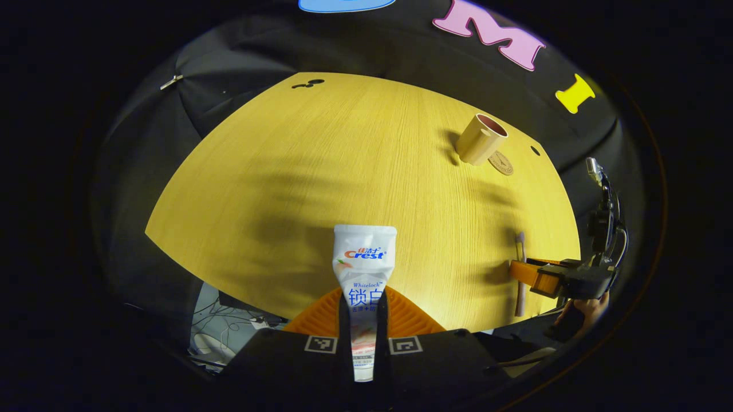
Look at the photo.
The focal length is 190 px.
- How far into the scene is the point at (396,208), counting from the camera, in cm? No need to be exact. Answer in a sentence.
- Seen from the camera, the point at (396,208) lies at a depth of 26 centimetres.
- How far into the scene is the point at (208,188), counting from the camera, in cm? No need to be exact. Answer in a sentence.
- Seen from the camera, the point at (208,188) lies at a depth of 22 centimetres.
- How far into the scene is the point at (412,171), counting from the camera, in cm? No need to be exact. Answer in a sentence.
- Seen from the camera, the point at (412,171) lies at a depth of 29 centimetres.
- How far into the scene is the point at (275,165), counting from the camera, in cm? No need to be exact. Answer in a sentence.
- Seen from the camera, the point at (275,165) lies at a depth of 26 centimetres.
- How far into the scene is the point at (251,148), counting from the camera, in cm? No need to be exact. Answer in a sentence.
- Seen from the camera, the point at (251,148) lies at a depth of 27 centimetres.
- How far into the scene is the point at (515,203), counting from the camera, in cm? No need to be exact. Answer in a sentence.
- Seen from the camera, the point at (515,203) lies at a depth of 30 centimetres.
